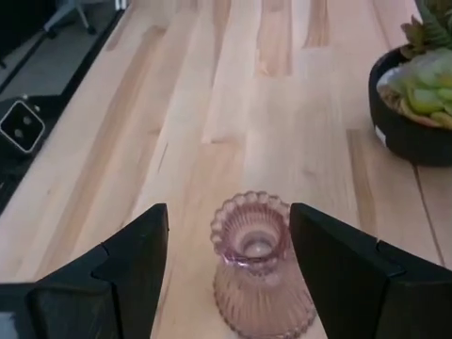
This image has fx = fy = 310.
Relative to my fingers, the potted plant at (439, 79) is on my right.
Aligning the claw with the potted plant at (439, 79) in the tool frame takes 5.0 in to the right and 1.6 in up.
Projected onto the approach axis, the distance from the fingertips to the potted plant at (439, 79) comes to 3.7 in.
